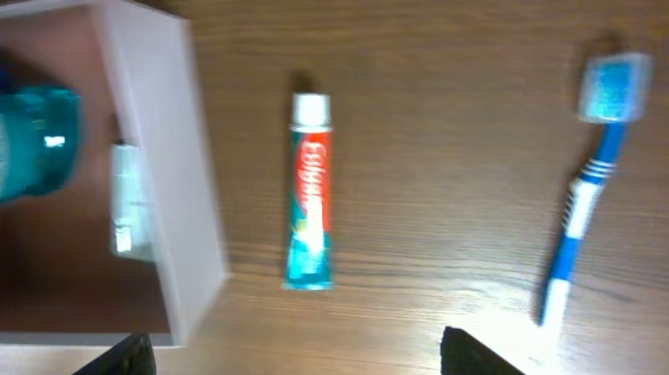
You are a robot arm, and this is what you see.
The left-right offset of the blue-and-white stick seen at <616, 82> with respect to the end effector is 18.4 centimetres right.
The gap from the gripper tips to the toothpaste tube seen at <308, 265> is around 19.1 centimetres.
In the tool frame, the up-or-down offset from the tool line to the blue-and-white stick seen at <616, 82> is 4.9 centimetres up.
To be level with the blue-and-white stick seen at <616, 82>, the gripper must still advance 15.5 centimetres.
